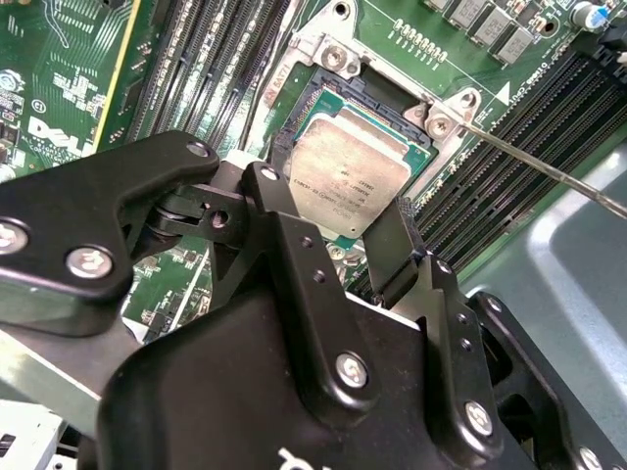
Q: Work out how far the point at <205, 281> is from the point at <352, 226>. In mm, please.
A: approximately 87 mm
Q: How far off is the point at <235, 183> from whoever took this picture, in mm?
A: approximately 115 mm
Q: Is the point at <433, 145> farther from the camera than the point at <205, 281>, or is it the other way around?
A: the point at <205, 281>
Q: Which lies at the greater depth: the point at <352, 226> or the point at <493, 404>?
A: the point at <352, 226>
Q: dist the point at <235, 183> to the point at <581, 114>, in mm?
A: approximately 131 mm
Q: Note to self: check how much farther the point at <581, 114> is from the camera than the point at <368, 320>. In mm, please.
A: approximately 56 mm
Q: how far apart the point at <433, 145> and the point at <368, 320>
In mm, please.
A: approximately 88 mm
